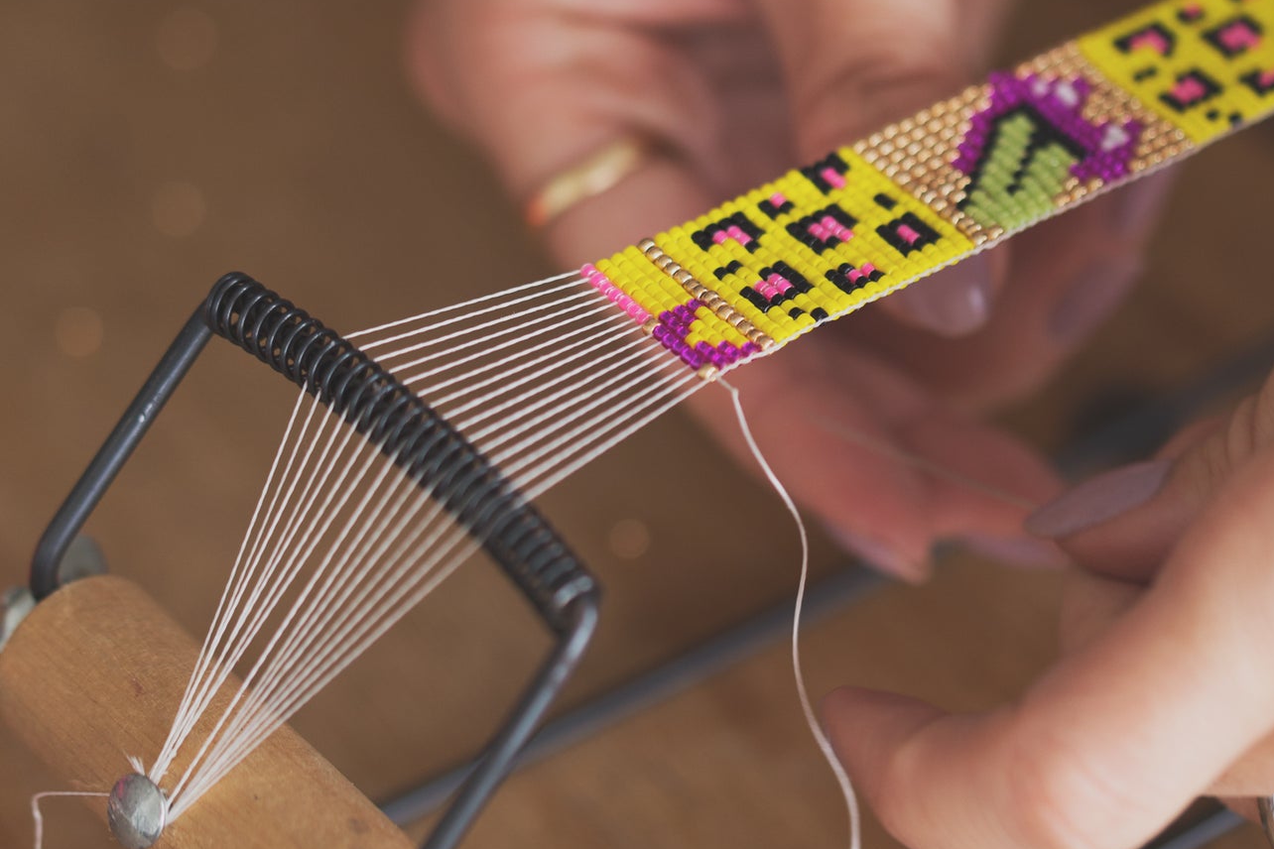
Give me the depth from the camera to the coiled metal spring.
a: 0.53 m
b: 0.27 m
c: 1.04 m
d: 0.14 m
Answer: b
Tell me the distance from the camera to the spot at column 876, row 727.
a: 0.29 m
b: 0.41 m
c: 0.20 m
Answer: a
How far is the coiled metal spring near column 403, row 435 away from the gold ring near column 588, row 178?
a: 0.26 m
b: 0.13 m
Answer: b
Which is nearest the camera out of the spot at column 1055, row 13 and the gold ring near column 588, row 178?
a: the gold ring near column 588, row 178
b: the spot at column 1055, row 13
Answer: a
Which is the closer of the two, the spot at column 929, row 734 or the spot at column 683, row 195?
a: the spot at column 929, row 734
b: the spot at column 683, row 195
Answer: a
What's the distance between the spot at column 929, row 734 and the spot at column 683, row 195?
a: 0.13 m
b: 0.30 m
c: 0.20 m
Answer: a
